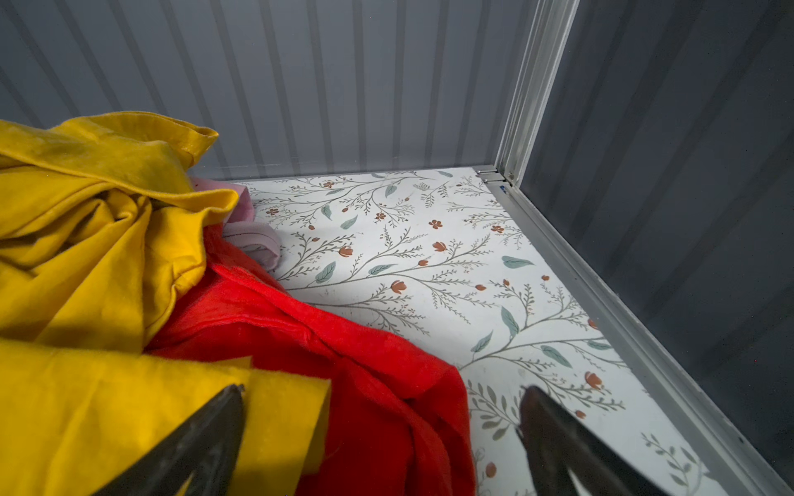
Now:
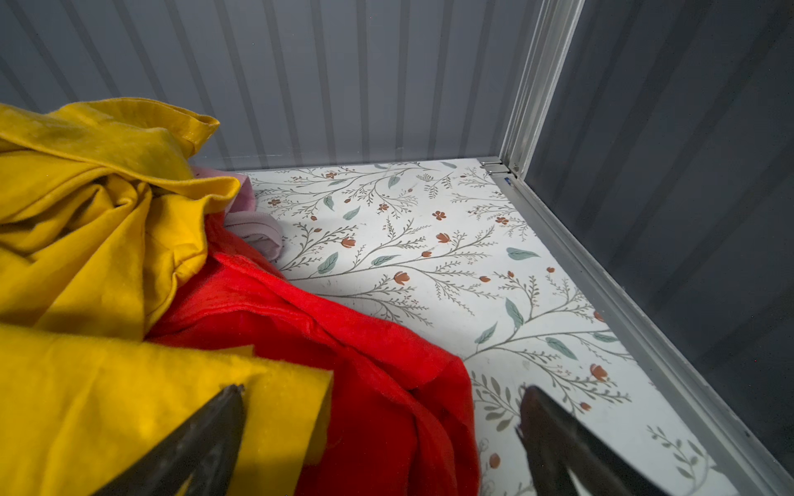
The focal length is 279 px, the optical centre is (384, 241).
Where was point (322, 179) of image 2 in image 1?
[320, 188]
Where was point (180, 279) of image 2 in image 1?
[179, 291]
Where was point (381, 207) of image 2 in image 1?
[378, 216]
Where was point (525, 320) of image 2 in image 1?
[520, 328]
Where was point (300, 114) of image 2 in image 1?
[298, 125]
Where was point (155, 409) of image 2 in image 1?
[153, 420]
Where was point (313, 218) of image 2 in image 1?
[311, 228]
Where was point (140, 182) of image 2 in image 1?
[140, 196]
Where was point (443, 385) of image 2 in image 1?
[439, 394]
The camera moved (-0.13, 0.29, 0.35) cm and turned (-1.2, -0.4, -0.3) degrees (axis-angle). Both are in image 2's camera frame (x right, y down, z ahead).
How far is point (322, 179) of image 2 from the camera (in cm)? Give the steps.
Same point in image 1: (320, 188)
Lens distortion: small
Without the rotation = (320, 188) rotated by (1.2, 0.4, 0.3) degrees = (322, 182)
Disparity in y = 182 - 179 = 3 px, too small to triangulate
Depth by eye ≈ 40.7 cm
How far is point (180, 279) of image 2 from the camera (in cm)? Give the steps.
Same point in image 1: (179, 291)
Lens distortion: small
Without the rotation = (179, 291) rotated by (1.2, 0.4, 0.3) degrees = (182, 284)
Disparity in y = 284 - 279 = 5 px, too small to triangulate
Depth by eye ≈ 15.6 cm
